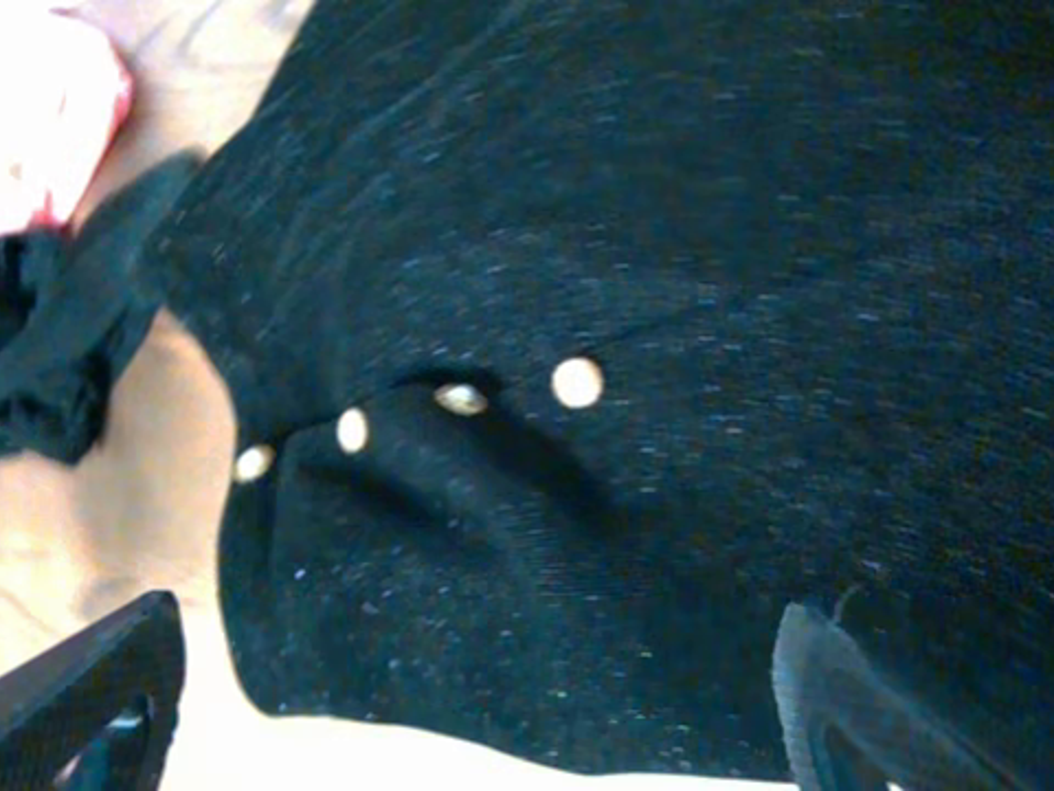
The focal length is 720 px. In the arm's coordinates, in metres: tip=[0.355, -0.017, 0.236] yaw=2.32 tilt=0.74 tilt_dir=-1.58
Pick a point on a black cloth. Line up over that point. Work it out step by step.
Black cloth: pixel (822, 207)
Going straight down, the gripper lands at: (799, 506)
Gap right in the picture ≈ 0.010 m
Gap up in the picture ≈ 0.122 m
Picture right, in the arm's axes = (cos(yaw), sin(yaw)) = (cos(2.32), sin(2.32)) = (-0.681, 0.732)
Picture up, in the arm's axes = (-sin(yaw), cos(yaw)) = (-0.732, -0.681)
Move = gap right * picture right + gap up * picture up = 0.010 * (-0.681, 0.732) + 0.122 * (-0.732, -0.681) = (-0.096, -0.076) m
Goal = tip + move = (0.355, -0.017) + (-0.096, -0.076) = (0.259, -0.093) m
Length of the move = sqrt((-0.096)^2 + (-0.076)^2) = 0.122 m
Lined up already (within 0.02 m)? 0.122 >= 0.02, so no
